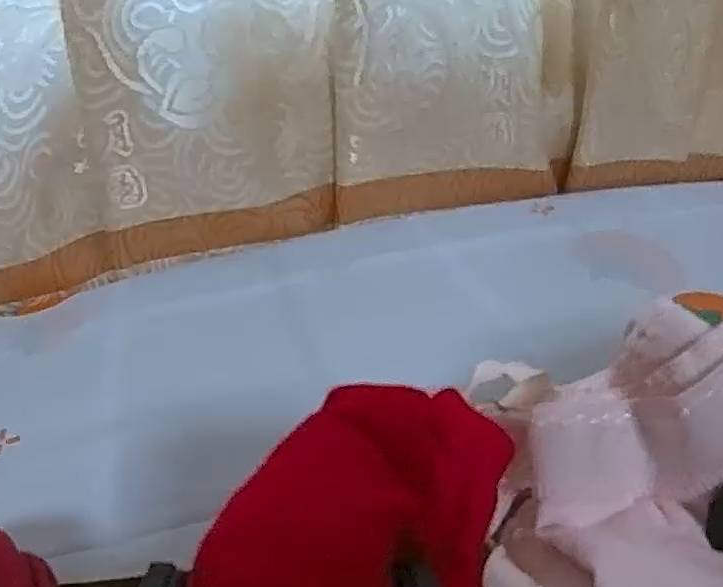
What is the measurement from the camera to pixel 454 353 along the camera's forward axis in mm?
285

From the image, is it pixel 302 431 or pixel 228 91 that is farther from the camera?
pixel 228 91

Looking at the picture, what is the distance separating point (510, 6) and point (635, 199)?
179 millimetres

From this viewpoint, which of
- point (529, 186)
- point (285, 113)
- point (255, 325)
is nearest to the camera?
point (255, 325)

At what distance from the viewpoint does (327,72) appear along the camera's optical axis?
1.207 feet

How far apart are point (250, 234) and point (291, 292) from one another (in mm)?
79

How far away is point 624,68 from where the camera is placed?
1.337 feet

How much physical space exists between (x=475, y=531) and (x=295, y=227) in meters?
0.315

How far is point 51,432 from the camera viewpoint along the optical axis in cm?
25.4

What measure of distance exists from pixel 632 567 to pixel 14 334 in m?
0.362

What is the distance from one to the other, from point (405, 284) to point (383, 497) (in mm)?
239

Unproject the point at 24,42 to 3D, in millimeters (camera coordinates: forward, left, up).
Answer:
(291, 182, 154)

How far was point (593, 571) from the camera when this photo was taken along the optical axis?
3.89 inches

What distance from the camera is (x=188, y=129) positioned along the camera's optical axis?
13.94 inches

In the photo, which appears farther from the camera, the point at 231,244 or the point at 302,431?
the point at 231,244

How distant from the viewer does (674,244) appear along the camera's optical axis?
1.236ft

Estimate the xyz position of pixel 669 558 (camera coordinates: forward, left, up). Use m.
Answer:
(0.092, -0.057, -0.044)

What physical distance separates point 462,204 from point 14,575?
1.253 ft

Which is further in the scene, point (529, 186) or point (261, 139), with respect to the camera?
point (529, 186)

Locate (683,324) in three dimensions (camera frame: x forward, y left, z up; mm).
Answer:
(128, -75, -4)

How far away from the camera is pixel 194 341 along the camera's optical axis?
31.0 centimetres

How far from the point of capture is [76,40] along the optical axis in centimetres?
29.9

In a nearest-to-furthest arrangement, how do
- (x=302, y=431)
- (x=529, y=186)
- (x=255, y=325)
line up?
(x=302, y=431), (x=255, y=325), (x=529, y=186)
